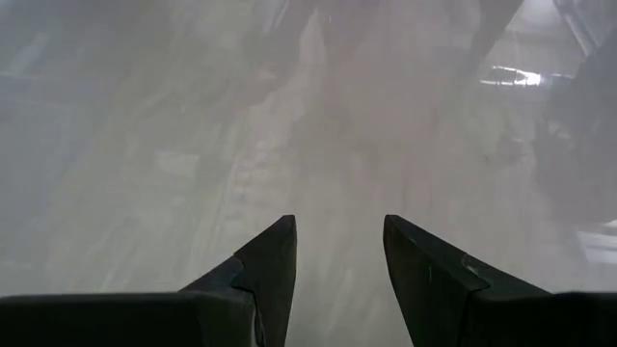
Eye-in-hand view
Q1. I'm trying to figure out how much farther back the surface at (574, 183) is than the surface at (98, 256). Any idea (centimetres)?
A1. 4.3

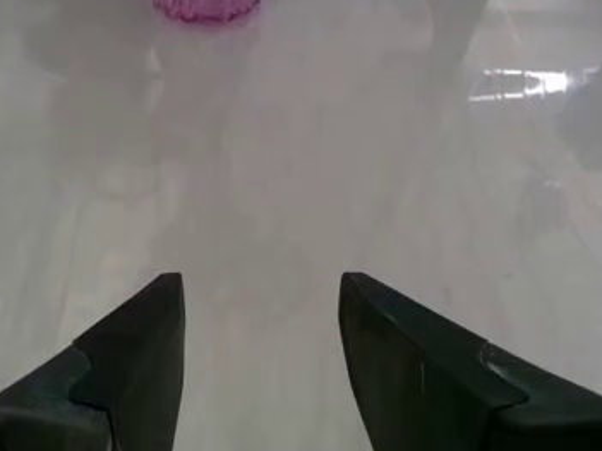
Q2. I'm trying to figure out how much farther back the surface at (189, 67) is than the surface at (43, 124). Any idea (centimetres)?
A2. 3.8

